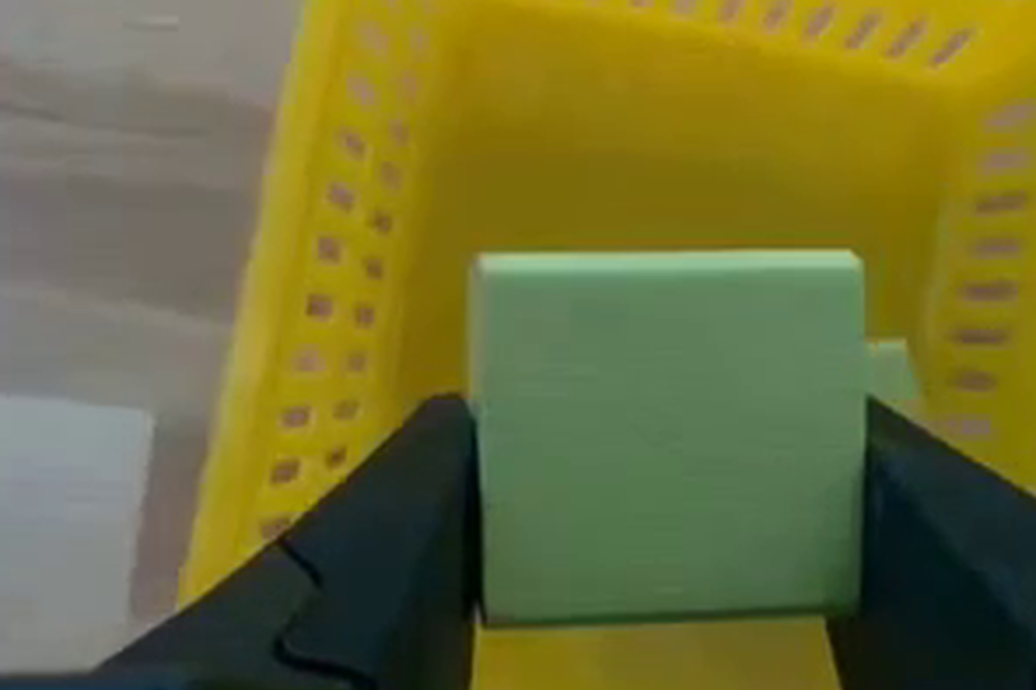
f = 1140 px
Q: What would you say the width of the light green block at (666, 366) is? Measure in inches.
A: 1.2 in
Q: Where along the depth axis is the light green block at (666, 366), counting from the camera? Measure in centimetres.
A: 9.1 cm
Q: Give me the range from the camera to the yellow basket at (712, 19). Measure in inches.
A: 7.3 in
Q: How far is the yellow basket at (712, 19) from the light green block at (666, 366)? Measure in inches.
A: 4.2 in
